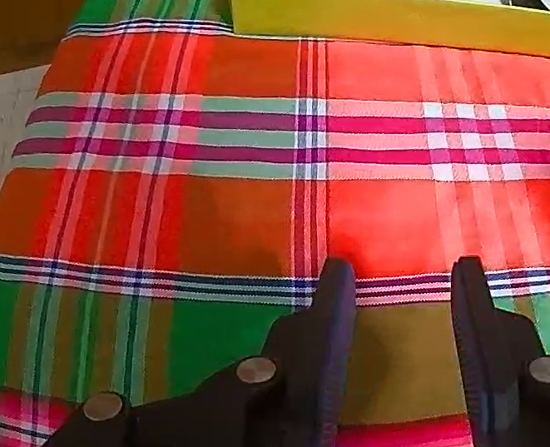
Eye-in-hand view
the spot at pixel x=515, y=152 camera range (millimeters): 207
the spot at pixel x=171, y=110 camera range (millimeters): 229
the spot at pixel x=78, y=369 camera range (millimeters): 175
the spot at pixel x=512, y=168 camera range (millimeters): 204
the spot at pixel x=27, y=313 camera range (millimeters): 185
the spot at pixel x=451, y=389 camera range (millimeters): 163
